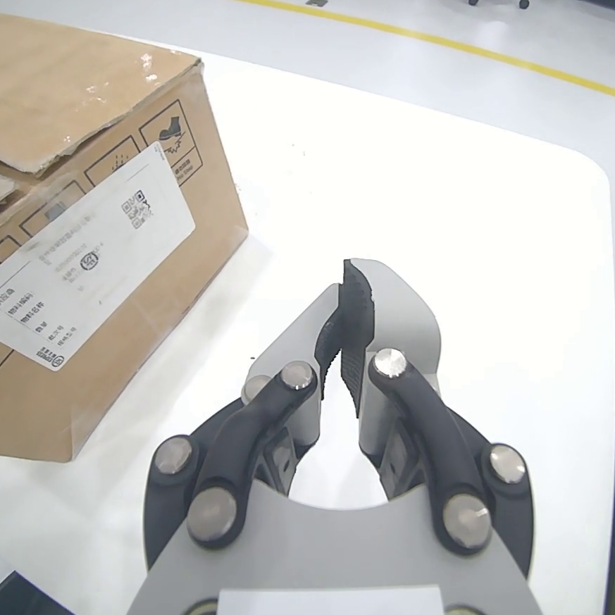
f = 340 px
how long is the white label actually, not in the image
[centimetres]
12.7
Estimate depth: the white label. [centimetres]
17.5
